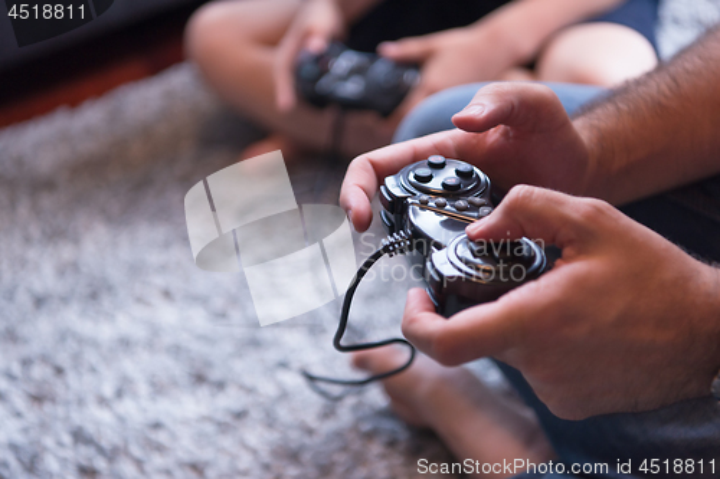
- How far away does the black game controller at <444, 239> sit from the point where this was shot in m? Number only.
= 0.587
